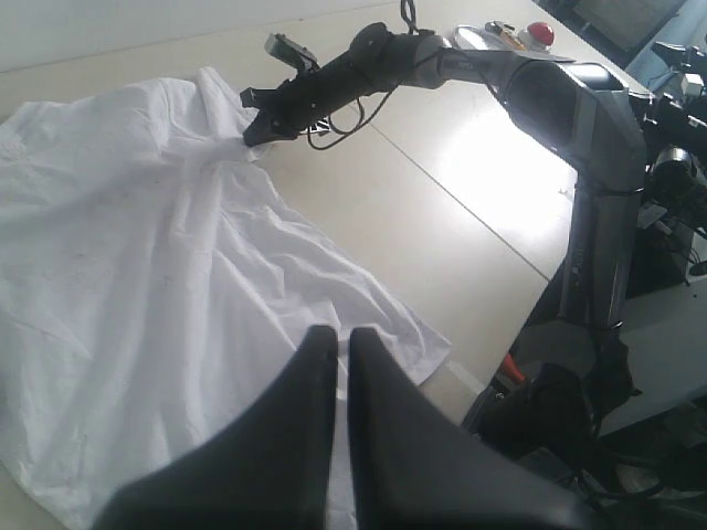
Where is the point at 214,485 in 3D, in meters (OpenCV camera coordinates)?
(-0.014, 0.025, 0.056)

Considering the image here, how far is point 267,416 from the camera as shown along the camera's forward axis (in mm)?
76

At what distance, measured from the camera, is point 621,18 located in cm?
295.5

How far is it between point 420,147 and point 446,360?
467 mm

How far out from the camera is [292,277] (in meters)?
0.686

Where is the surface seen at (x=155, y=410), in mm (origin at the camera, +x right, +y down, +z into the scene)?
(-182, 157, 507)

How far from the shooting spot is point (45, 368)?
483 mm

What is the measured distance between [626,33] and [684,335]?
210.8 cm

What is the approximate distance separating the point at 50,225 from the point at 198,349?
0.202m

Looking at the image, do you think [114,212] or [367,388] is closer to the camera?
[367,388]

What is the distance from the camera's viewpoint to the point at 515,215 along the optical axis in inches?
40.69

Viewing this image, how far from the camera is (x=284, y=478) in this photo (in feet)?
0.189

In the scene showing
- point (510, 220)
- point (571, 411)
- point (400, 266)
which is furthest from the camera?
point (510, 220)

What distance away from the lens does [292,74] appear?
979 mm

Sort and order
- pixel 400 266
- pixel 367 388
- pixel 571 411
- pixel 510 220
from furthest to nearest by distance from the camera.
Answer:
pixel 510 220
pixel 400 266
pixel 571 411
pixel 367 388

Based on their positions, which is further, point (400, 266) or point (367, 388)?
point (400, 266)

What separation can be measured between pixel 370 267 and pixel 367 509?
0.723 m

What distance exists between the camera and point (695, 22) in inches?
108.60

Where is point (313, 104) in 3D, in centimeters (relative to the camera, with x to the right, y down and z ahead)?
(-4.9, -17.0, 67.8)

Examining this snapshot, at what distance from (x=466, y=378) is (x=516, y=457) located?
13.3cm

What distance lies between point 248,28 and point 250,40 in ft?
0.113

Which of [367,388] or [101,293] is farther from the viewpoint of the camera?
[101,293]

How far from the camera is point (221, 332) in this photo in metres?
0.599
